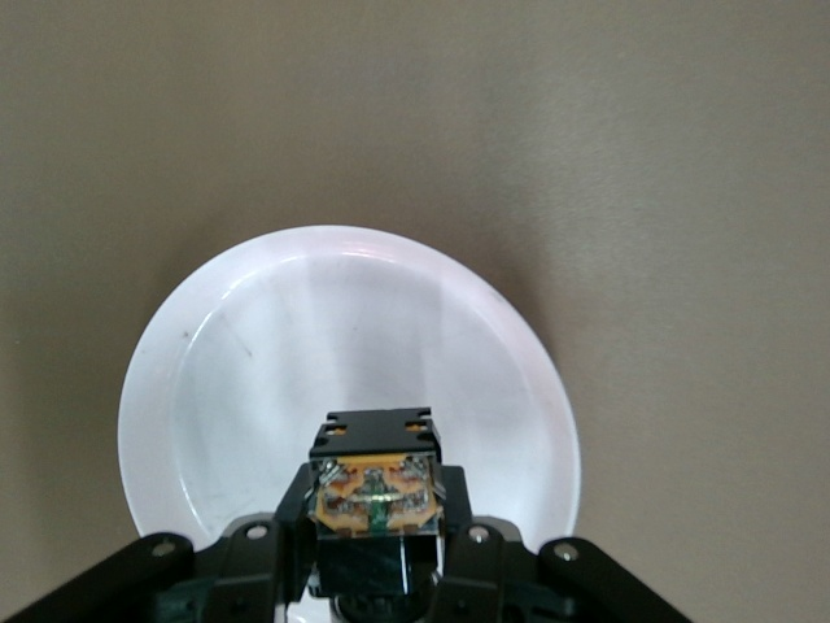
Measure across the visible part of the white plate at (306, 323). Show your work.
Actual size ≈ 17.6 cm
Opposite edges: (123, 387), (562, 387)
Size in the image = 562 - 123 = 439 px
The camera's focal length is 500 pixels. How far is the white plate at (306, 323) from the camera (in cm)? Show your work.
Depth = focal length · actual size / size in the image = 500 · 17.6 / 439 = 20.0 cm
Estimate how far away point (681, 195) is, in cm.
18.3
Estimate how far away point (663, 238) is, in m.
0.186
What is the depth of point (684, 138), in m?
0.181
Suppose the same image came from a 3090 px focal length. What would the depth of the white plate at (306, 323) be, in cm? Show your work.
Depth = focal length · actual size / size in the image = 3090 · 17.6 / 439 = 123.9 cm
